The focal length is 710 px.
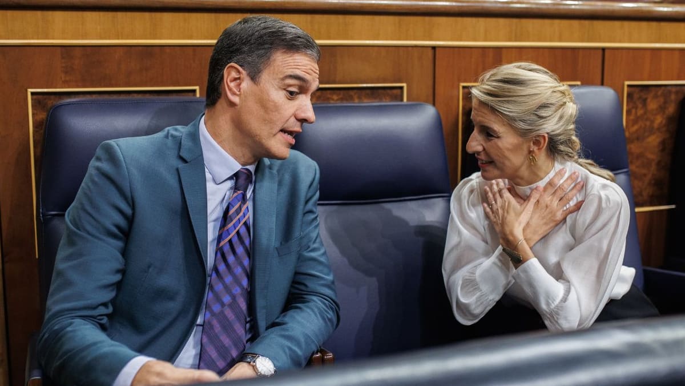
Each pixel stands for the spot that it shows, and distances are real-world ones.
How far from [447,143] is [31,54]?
3.81 ft

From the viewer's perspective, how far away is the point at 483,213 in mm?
1715

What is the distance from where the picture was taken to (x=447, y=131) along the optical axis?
212 centimetres

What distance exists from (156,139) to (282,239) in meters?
0.32

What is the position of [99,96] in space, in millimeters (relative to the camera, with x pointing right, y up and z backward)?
(-600, 238, -1745)

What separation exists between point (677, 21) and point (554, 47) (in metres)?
0.47

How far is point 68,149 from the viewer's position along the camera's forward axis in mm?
1488

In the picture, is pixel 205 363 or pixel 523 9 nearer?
pixel 205 363

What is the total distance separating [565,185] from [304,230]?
608 millimetres

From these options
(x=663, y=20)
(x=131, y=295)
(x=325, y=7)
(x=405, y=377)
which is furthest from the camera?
(x=663, y=20)

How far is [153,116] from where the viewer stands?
1572 millimetres

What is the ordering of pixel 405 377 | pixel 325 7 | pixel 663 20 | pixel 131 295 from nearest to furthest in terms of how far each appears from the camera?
pixel 405 377 < pixel 131 295 < pixel 325 7 < pixel 663 20

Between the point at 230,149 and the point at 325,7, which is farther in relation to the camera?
the point at 325,7

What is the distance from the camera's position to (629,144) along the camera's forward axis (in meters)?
2.31

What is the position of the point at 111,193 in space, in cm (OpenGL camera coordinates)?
(-42, 0, -129)

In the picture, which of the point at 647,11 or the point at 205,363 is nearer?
the point at 205,363

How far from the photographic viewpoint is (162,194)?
134 centimetres

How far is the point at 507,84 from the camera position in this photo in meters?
1.60

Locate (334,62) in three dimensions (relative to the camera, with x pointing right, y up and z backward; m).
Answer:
(-0.02, 0.36, -1.97)

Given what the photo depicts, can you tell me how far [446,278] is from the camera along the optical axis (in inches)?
67.6

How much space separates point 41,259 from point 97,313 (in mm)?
359

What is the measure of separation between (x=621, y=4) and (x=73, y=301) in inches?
72.9

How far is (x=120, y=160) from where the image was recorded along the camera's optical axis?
1.31m
